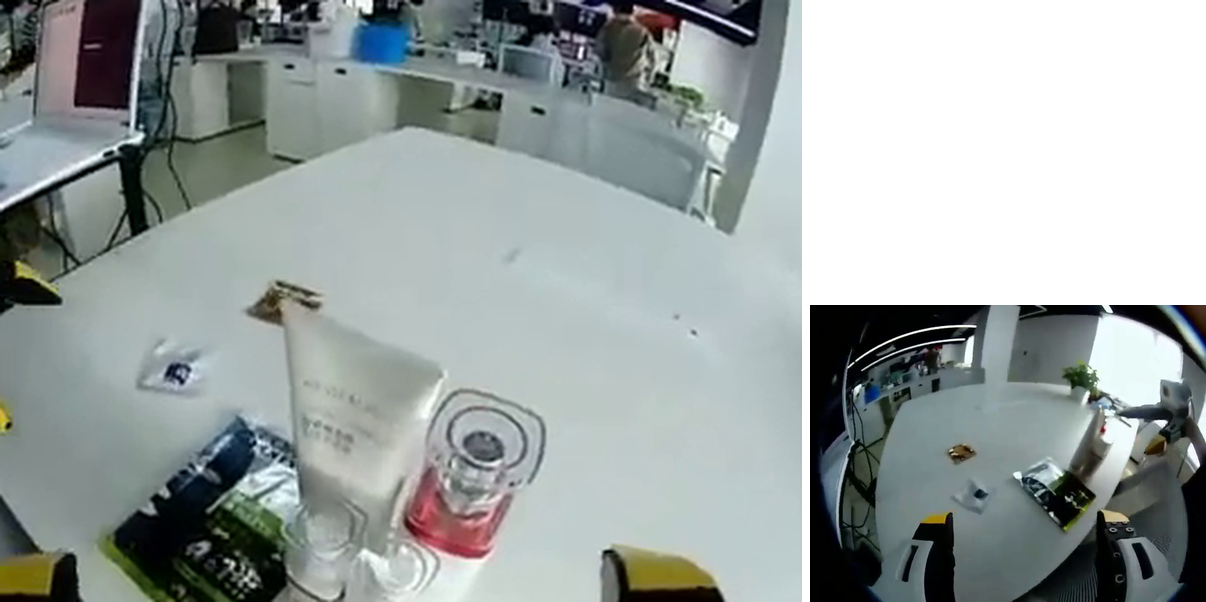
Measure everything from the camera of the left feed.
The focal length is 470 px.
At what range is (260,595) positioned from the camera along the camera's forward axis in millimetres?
223

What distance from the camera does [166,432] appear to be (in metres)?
0.32

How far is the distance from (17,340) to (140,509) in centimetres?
27.6

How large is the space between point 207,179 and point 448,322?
8.700 feet

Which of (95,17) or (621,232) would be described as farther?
(621,232)

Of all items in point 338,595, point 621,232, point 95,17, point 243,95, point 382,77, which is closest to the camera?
point 338,595

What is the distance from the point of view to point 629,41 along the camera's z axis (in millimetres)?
2964

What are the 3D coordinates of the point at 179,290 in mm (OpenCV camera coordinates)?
(-239, -15, 475)

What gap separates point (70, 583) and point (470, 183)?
85.9cm

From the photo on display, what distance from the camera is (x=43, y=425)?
0.30m

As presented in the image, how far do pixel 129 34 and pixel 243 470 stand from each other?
0.55m

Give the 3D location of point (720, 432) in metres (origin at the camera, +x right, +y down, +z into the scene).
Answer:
(0.326, 0.119, 0.385)

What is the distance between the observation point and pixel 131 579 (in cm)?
21.5

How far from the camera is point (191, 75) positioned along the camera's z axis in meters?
3.02

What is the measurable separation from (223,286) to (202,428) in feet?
0.66

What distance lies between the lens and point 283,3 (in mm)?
4330

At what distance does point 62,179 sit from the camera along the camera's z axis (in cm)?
44.3

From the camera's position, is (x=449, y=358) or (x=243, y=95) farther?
(x=243, y=95)

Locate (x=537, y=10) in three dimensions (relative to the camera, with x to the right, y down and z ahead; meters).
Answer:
(1.499, -3.033, 4.128)

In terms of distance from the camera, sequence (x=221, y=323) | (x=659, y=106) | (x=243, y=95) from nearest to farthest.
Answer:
(x=221, y=323)
(x=659, y=106)
(x=243, y=95)

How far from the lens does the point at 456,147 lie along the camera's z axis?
107.7 centimetres

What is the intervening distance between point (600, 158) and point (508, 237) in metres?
0.67

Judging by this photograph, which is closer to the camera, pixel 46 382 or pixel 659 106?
pixel 46 382
